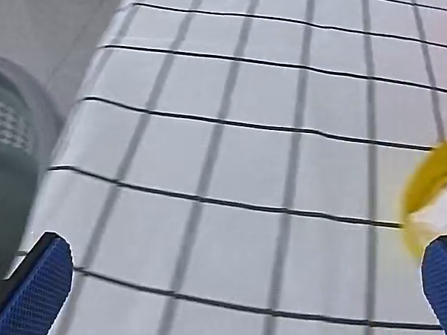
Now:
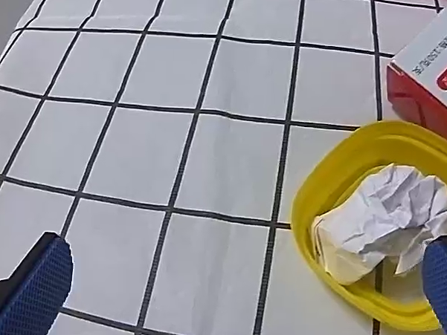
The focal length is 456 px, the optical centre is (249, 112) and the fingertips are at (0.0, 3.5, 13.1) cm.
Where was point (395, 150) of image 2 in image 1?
out of view
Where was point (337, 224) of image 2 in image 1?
[434, 216]
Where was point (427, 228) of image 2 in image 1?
out of view
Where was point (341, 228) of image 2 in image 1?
[439, 218]
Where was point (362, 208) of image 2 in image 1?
out of view
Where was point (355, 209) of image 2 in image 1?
out of view
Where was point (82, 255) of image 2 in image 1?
[218, 251]
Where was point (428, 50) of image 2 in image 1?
out of view
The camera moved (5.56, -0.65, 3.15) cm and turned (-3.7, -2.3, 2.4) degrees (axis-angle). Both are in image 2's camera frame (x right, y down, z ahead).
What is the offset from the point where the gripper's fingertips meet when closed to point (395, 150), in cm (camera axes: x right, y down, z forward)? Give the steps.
In image 1: out of view, so can't triangulate
Depth ≈ 16.0 cm
Right of the camera ≈ 5.3 cm
Down from the camera ≈ 1.4 cm
Offset = (right, down, depth) − fingertips = (5.3, 1.4, 16.0) − (0.0, 3.5, 13.1) = (5.3, -2.1, 2.9) cm
Between the fingers? no
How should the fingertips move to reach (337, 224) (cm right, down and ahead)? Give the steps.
In image 1: (434, 216)
Lens distortion: too large to triangulate
Depth ≈ 14.0 cm
Right of the camera ≈ 2.8 cm
Down from the camera ≈ 3.6 cm
Offset = (right, down, depth) − fingertips = (2.8, 3.6, 14.0) − (0.0, 3.5, 13.1) = (2.8, 0.1, 0.9) cm
Between the fingers? maybe
